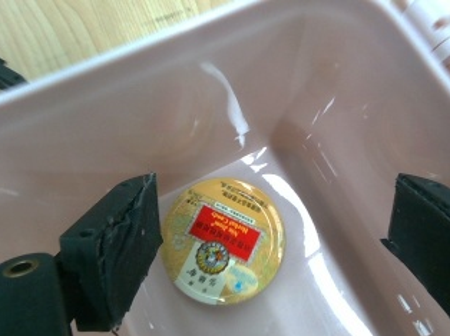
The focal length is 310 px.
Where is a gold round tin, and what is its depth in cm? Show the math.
Pixel: (222, 240)
Edges: (223, 179), (223, 303)
Apparent size = 303 - 179 = 124 px
True size ≈ 6.7 cm
Depth = focal length * true size / apparent size = 310 * 6.7 / 124 = 16.8 cm
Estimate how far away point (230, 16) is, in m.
0.097
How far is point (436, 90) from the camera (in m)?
0.095
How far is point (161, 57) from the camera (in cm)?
9.9
